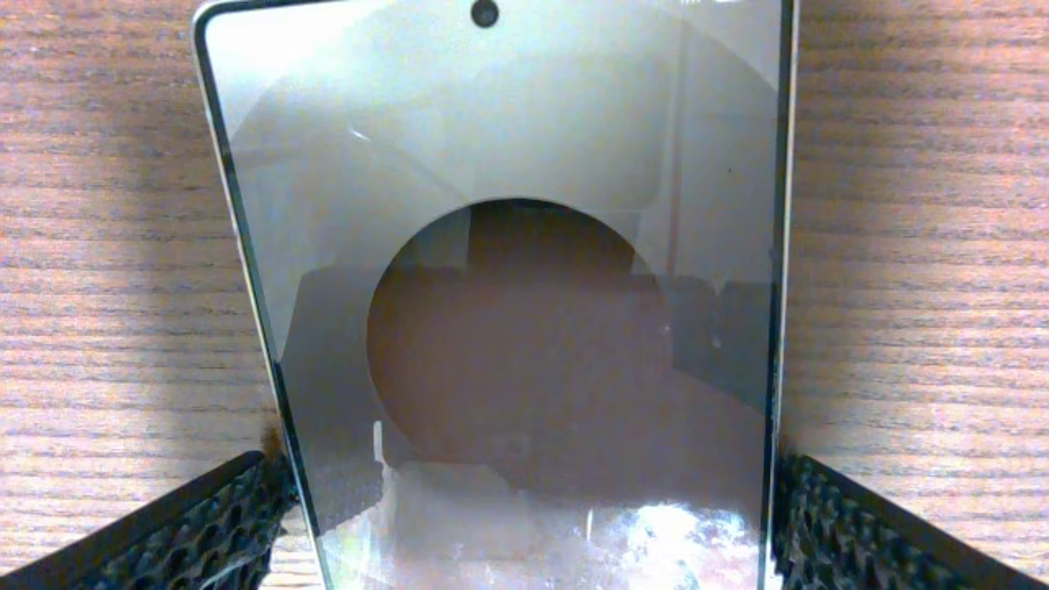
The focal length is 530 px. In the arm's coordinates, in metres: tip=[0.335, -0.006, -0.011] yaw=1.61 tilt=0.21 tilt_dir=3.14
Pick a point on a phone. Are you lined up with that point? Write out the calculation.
Phone: at (504, 161)
Where the gripper would land: (523, 484)
Gap right in the picture ≈ -0.003 m
Gap up in the picture ≈ 0.056 m
Picture right, in the arm's axes = (cos(yaw), sin(yaw)) = (cos(1.61), sin(1.61)) = (-0.039, 0.999)
Picture up, in the arm's axes = (-sin(yaw), cos(yaw)) = (-0.999, -0.039)
Move = gap right * picture right + gap up * picture up = -0.003 * (-0.039, 0.999) + 0.056 * (-0.999, -0.039) = (-0.056, -0.005) m
Goal = tip + move = (0.335, -0.006) + (-0.056, -0.005) = (0.279, -0.011) m
Length of the move = sqrt((-0.056)^2 + (-0.005)^2) = 0.056 m
Lined up (within 0.02 m)? 0.056 >= 0.02, so no
